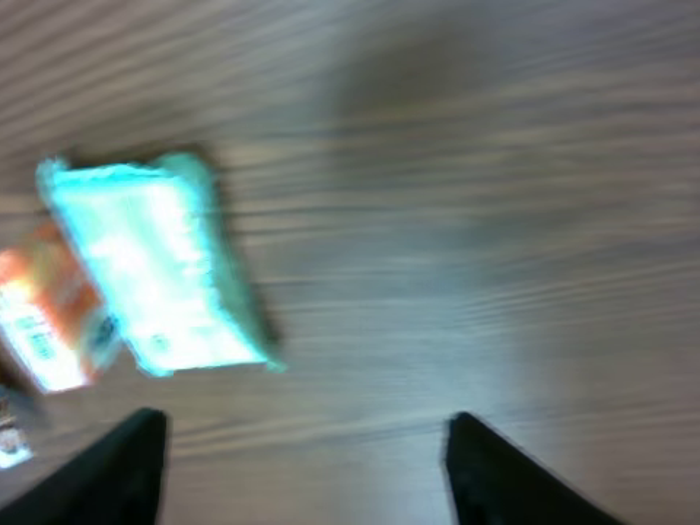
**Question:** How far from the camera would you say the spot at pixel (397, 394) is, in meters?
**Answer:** 0.261 m

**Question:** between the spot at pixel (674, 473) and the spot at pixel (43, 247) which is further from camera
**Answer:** The spot at pixel (674, 473)

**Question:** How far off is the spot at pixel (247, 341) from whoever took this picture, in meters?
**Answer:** 0.228 m

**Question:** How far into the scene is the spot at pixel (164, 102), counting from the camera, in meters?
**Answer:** 0.198 m

